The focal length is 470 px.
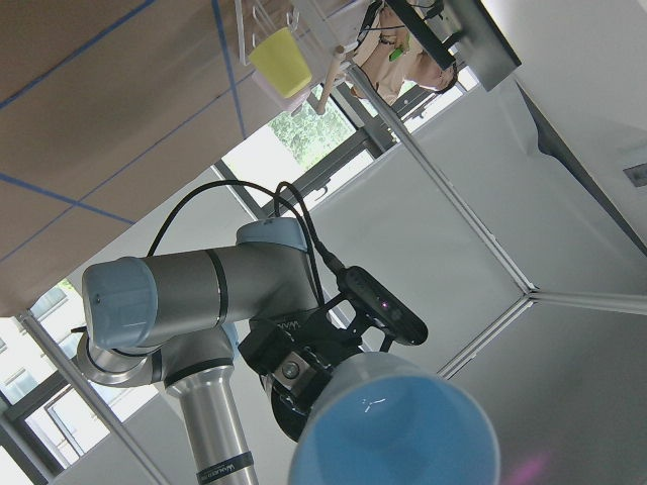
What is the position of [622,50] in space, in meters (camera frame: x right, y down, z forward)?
(1.348, -0.884, 2.113)

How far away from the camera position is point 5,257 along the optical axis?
3.011 ft

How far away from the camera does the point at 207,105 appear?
0.976 meters

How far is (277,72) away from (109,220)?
672mm

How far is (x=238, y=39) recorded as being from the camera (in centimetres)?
82.2

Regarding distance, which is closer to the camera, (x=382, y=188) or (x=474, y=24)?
(x=474, y=24)

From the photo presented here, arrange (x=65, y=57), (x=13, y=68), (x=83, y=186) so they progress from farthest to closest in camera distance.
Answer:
(x=83, y=186) > (x=65, y=57) > (x=13, y=68)

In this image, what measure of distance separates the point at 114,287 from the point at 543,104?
9.788 ft

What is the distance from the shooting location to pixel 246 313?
493mm

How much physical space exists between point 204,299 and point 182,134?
0.659m

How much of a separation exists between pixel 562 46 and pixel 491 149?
0.680 meters

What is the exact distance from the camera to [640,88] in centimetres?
216.6

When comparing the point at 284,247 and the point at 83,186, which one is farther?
the point at 83,186

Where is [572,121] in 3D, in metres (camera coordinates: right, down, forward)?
(1.439, -0.716, 2.718)

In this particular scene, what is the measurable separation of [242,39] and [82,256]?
763mm

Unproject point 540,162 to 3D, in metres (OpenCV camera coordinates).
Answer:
(1.343, -0.516, 2.919)

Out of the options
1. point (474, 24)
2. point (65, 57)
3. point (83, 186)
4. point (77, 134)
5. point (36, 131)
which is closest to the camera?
point (65, 57)

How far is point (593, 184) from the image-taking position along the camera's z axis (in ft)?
9.608

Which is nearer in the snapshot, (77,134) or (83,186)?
(77,134)

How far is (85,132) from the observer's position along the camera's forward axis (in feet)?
2.412

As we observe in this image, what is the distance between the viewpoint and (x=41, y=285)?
1217 mm

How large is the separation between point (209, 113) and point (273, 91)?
28.9cm

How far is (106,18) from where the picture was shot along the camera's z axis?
55.3 cm
